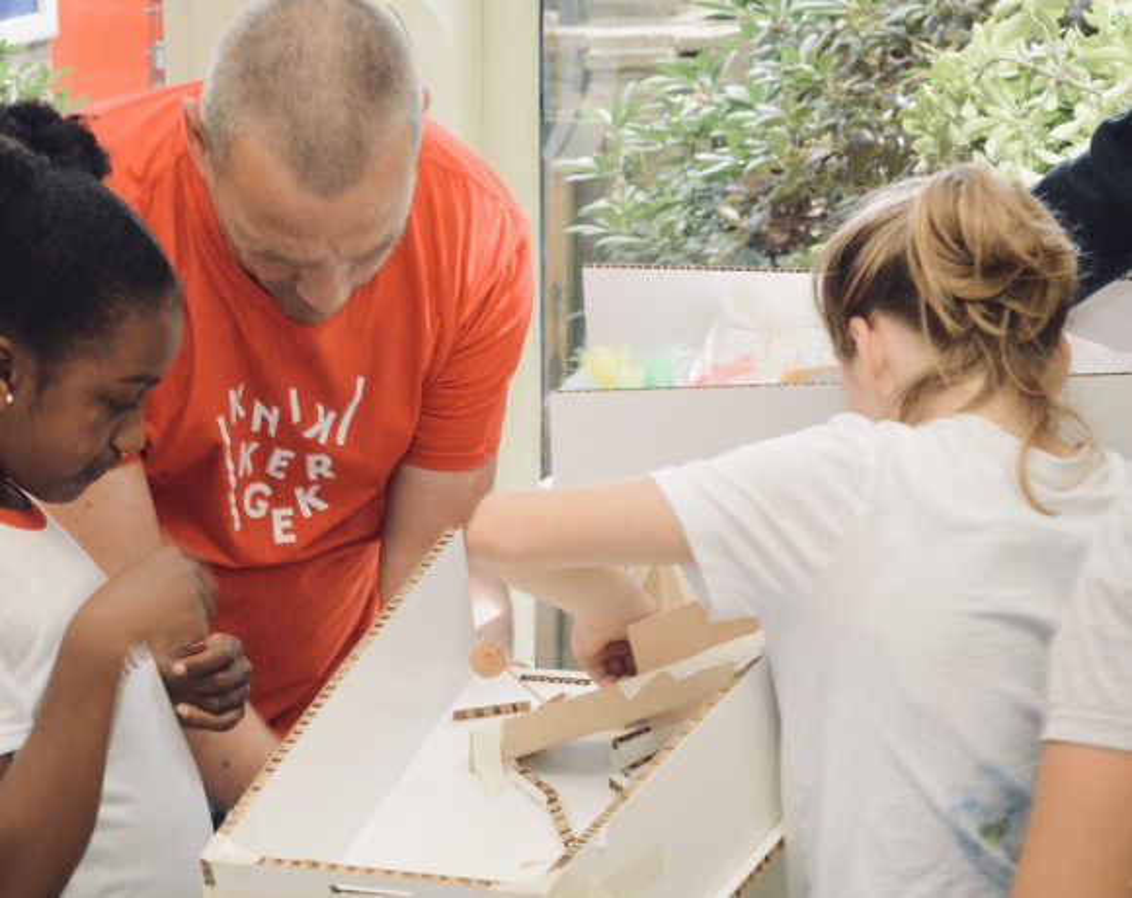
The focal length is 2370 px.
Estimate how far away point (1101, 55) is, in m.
2.214
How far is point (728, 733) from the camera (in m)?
1.659
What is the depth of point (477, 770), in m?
1.804
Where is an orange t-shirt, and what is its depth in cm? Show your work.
Location: (317, 395)
Edges: (276, 723), (428, 125)
Apparent span = √((428 - 276)² + (723 - 125)²) = 617 px
Real span ≈ 56.0 cm
Depth = focal length × real span / apparent span = 2370 × 56.0 / 617 = 215.1 cm
